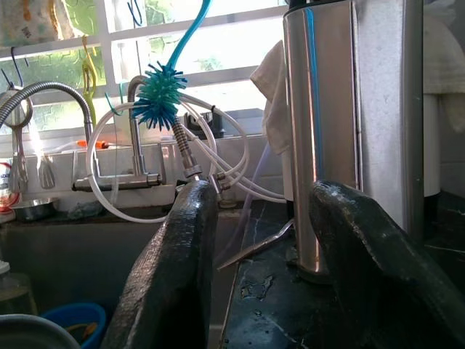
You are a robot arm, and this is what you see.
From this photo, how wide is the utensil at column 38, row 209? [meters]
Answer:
0.045 m
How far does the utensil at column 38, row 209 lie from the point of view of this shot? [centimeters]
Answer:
59.4 cm
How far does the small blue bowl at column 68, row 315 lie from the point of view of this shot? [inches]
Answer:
22.7 in
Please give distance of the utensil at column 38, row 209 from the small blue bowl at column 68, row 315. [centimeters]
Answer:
22.3 cm
